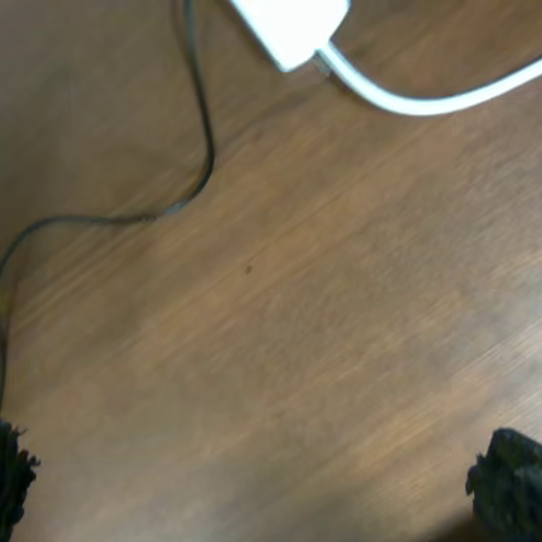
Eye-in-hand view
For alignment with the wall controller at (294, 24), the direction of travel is right.
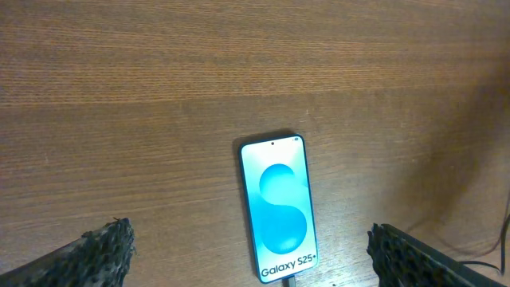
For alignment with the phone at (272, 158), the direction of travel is right.
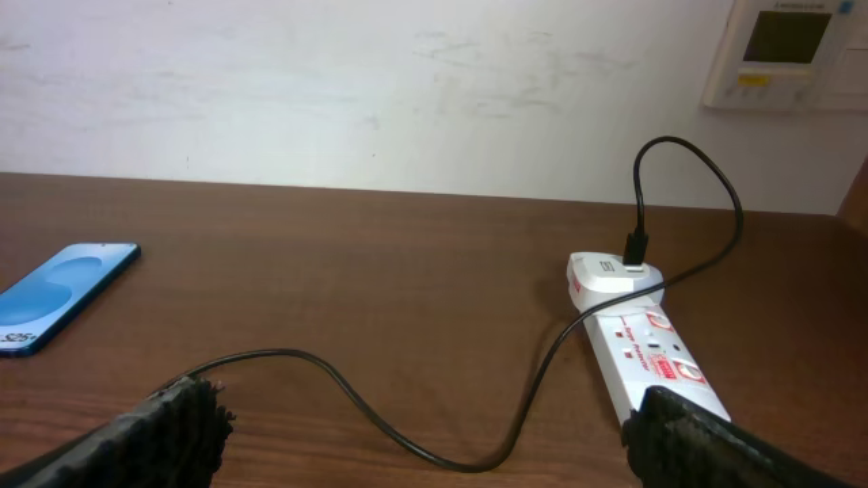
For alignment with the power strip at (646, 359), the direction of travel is right.
